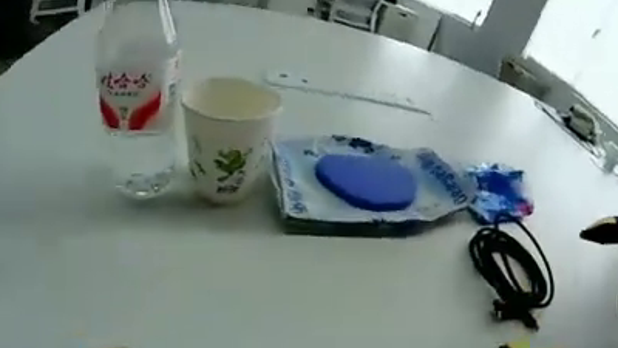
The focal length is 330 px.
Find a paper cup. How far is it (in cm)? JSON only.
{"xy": [227, 133], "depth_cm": 20.2}
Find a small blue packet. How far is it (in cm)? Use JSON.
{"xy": [496, 194], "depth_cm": 37.8}
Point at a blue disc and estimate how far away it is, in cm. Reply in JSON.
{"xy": [365, 180], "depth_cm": 30.9}
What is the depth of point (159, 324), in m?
0.17
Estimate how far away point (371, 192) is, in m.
0.30
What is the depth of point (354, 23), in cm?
299.2
